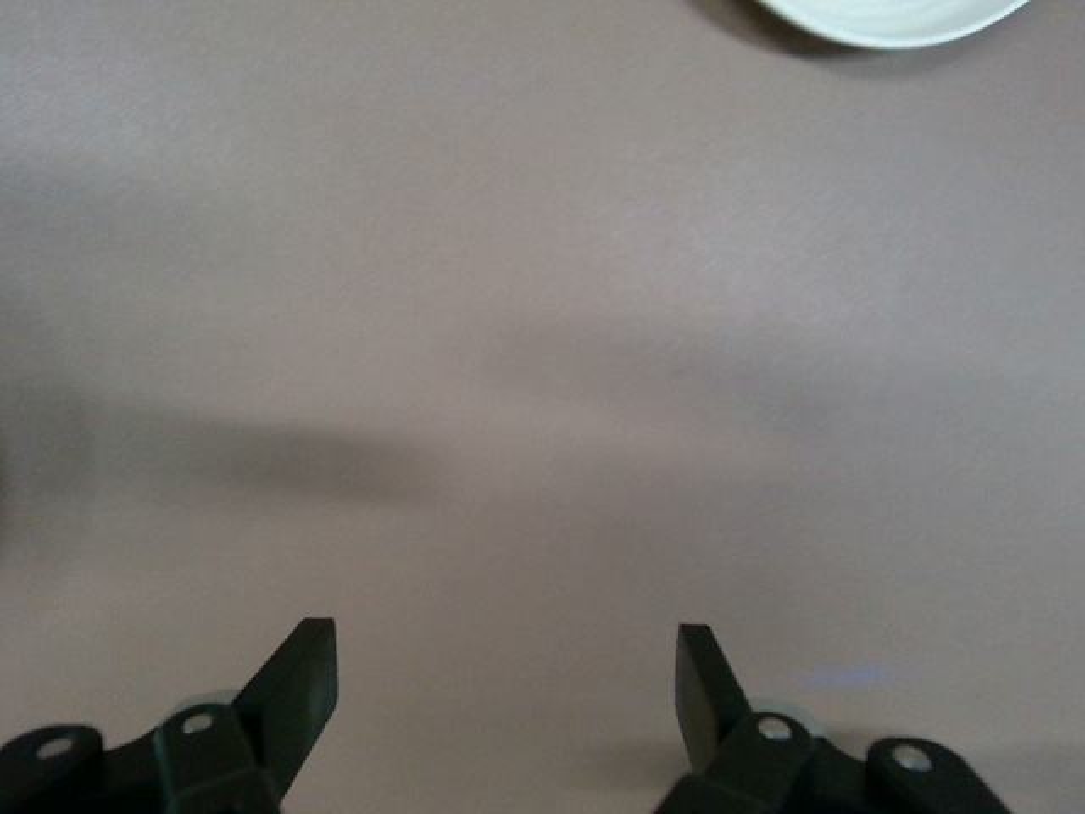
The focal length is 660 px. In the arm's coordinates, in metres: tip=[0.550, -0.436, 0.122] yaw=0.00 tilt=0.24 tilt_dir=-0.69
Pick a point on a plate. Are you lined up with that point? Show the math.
Plate: at (853, 26)
Going straight down, the gripper lands at: (470, 489)
Error right in the image ~ 0.152 m
Error up in the image ~ 0.183 m
Image right, in the arm's axes = (cos(yaw), sin(yaw)) = (cos(0.00), sin(0.00)) = (1.000, 0.000)
Image up, in the arm's axes = (-sin(yaw), cos(yaw)) = (0.000, 1.000)
Move = error right * image right + error up * image up = 0.152 * (1.000, 0.000) + 0.183 * (0.000, 1.000) = (0.152, 0.183) m
New position = tip + move = (0.550, -0.436) + (0.152, 0.183) = (0.702, -0.253) m
Distance to move = sqrt(0.152**2 + 0.183**2) = 0.238 m
Lined up (within 0.02 m)? 0.238 >= 0.02, so no
